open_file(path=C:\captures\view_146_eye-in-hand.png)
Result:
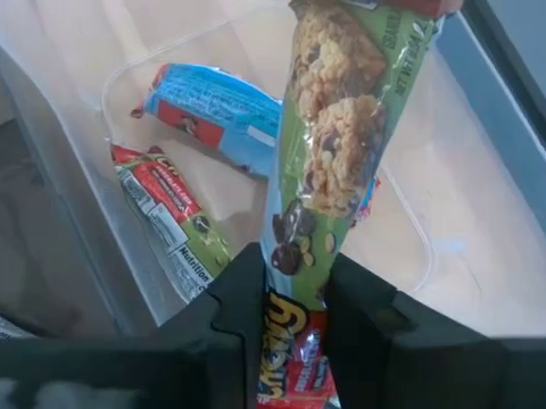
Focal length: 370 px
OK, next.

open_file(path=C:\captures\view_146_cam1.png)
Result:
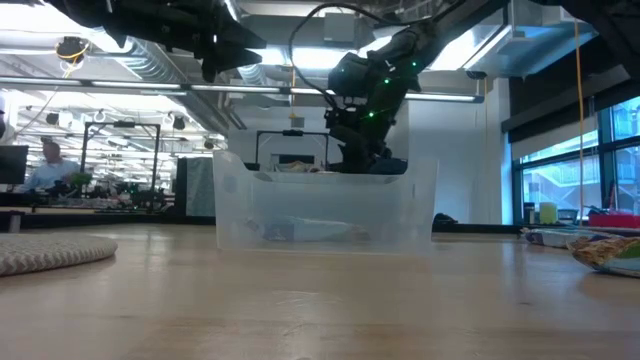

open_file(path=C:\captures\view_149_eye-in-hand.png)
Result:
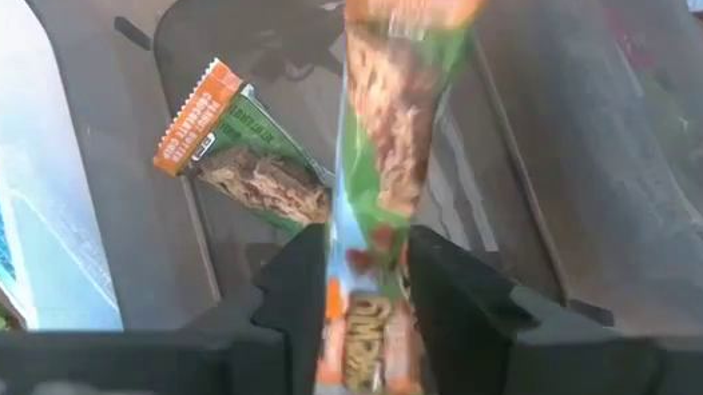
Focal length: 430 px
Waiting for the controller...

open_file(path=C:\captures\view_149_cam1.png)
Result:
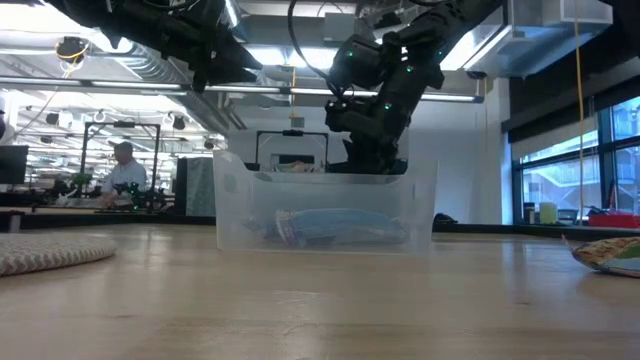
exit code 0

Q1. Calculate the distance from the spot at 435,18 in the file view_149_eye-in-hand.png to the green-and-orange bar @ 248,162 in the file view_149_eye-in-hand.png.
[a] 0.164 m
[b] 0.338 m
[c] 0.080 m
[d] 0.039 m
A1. c

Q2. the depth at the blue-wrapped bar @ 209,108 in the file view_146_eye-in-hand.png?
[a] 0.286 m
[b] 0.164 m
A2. b

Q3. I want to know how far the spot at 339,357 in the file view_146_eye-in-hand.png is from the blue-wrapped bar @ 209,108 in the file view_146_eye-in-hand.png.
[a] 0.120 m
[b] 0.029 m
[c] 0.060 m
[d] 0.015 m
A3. a

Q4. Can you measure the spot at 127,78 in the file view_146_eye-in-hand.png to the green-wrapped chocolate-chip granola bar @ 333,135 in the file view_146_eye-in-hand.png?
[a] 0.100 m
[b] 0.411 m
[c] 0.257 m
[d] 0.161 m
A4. d

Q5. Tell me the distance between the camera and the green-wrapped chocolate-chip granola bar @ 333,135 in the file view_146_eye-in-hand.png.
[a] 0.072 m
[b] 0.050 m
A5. a

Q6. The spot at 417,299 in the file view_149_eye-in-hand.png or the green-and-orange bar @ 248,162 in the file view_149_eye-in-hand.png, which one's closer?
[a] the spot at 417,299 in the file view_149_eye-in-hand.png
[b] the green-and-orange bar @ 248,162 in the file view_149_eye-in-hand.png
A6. a

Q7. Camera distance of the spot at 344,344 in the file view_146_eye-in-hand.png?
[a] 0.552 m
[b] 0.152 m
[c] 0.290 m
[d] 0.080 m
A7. d

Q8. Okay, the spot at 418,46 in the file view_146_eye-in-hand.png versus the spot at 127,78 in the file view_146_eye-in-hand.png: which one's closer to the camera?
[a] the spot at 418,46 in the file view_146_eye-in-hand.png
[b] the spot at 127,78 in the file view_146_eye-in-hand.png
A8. a

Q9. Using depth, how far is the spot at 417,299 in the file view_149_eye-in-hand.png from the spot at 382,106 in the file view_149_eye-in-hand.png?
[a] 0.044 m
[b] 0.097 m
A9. a

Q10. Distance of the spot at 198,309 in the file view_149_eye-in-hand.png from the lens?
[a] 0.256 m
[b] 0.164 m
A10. b

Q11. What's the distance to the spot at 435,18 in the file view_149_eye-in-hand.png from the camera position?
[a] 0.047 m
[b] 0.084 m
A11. b

